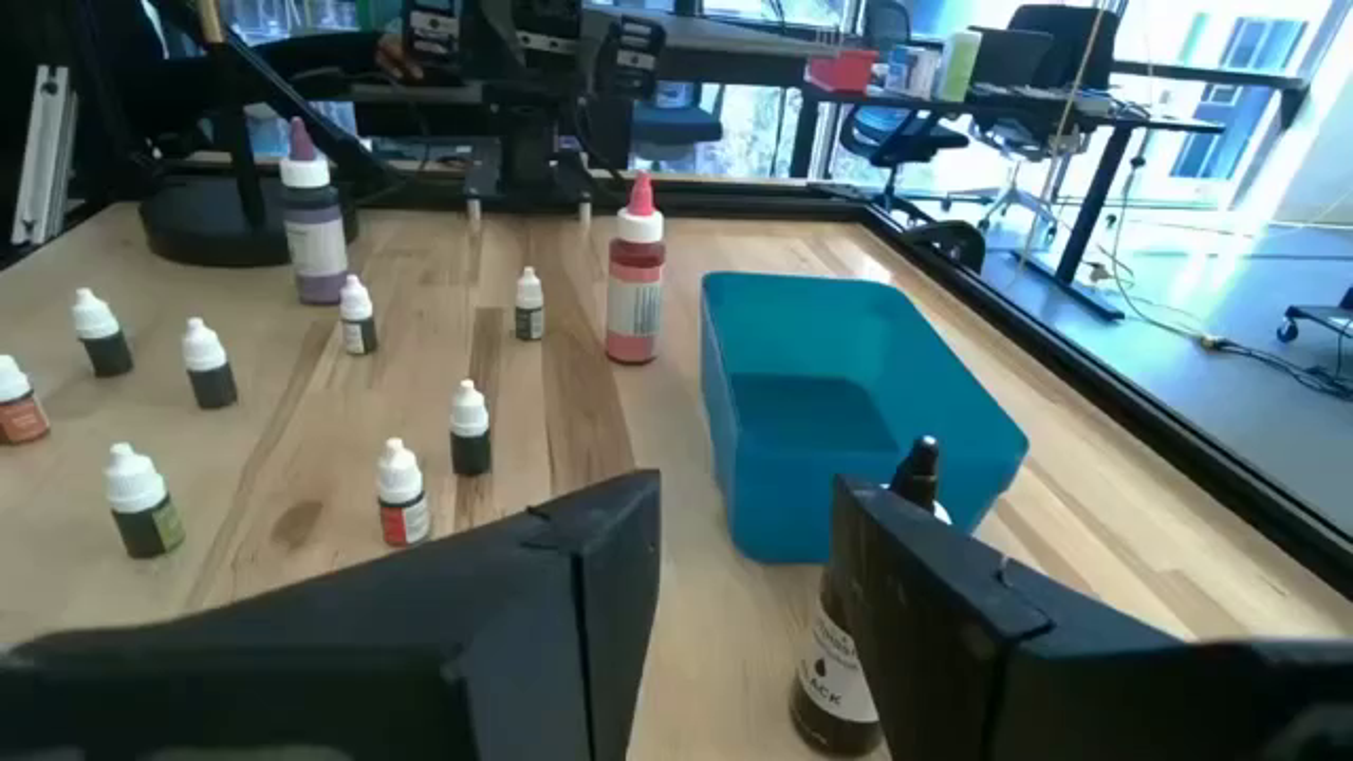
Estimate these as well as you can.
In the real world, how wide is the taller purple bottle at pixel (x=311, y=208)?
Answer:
3.5 cm
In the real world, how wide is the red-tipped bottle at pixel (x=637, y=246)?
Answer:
3.2 cm
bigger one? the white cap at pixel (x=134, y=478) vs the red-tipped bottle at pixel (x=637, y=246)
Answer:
The red-tipped bottle
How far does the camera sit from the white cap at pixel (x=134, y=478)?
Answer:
25.9 cm
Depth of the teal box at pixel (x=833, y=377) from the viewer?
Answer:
46.1 cm
